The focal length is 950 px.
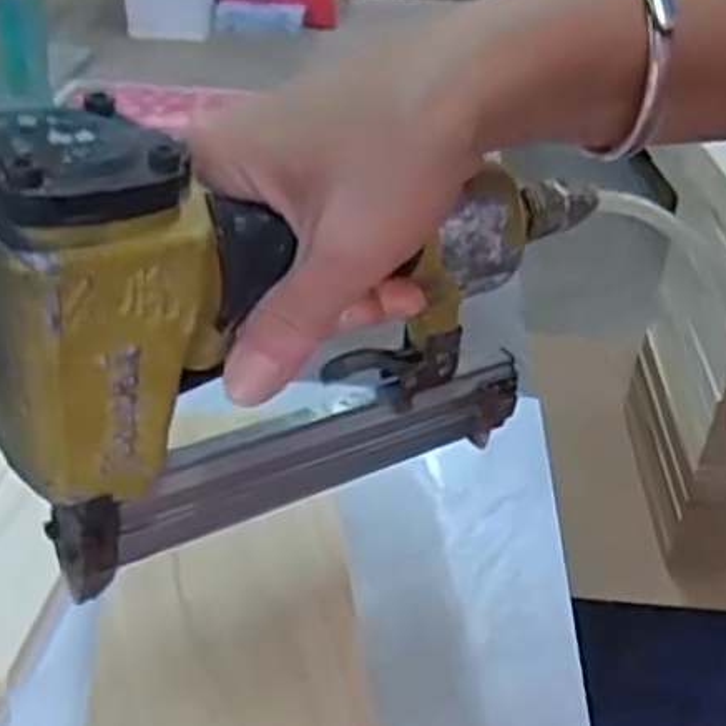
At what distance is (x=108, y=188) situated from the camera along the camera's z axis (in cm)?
24.2

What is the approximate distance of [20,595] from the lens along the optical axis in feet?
1.485

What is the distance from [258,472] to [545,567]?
0.200 meters

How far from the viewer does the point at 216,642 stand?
0.365 meters

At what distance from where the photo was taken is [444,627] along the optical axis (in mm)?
456

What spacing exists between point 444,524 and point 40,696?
0.225 meters

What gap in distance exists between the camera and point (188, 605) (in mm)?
366

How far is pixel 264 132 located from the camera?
0.966 feet

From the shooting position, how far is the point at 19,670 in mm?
413

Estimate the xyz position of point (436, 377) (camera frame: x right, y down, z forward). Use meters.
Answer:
(0.031, 0.008, 0.399)

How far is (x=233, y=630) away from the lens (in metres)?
0.368

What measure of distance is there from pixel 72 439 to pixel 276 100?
11.8 centimetres

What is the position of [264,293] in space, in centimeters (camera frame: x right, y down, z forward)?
(-3.0, -2.0, 30.1)

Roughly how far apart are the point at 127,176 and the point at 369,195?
0.237 ft

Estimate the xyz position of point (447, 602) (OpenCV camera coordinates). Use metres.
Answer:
(0.043, 0.122, 0.469)

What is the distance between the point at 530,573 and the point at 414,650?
82 mm

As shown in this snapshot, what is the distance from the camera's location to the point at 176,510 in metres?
0.341

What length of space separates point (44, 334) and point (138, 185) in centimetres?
4.5
